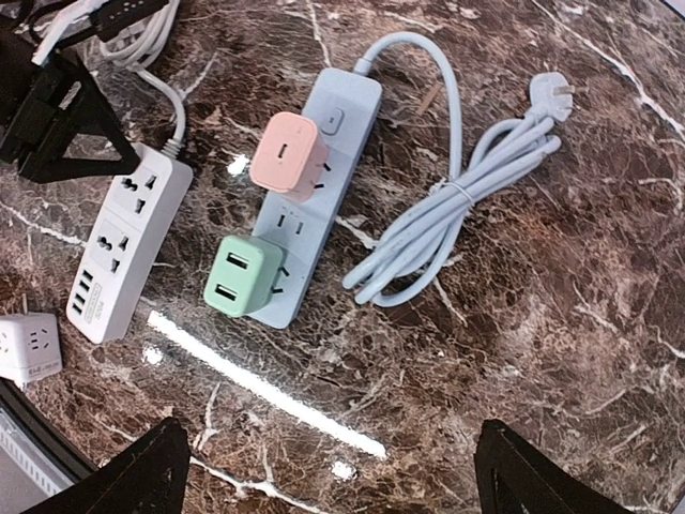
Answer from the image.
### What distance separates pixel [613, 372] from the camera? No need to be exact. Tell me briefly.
Looks like 0.22 metres.

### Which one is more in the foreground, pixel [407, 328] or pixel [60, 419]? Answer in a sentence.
It's pixel [407, 328].

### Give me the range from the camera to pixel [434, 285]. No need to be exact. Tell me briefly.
Estimated at 0.24 metres.

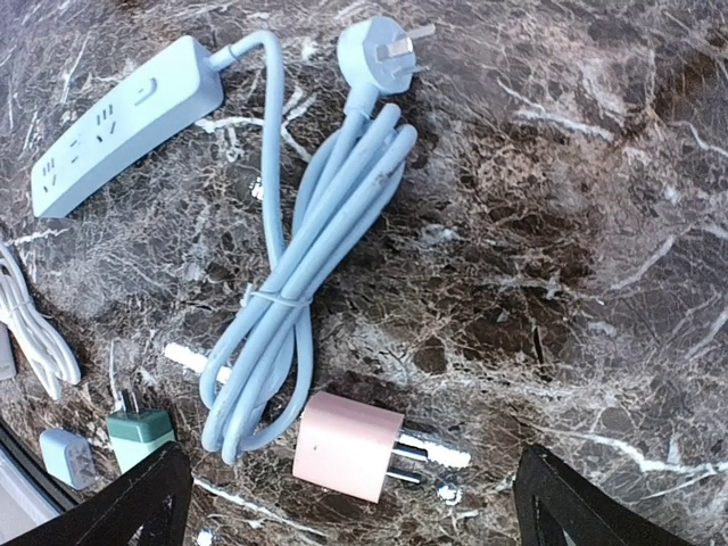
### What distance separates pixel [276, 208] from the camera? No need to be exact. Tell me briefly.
Looks like 0.15 metres.

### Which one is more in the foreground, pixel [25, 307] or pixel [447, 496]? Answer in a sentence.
It's pixel [447, 496].

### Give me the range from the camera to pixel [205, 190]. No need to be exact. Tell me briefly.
Estimated at 0.20 metres.

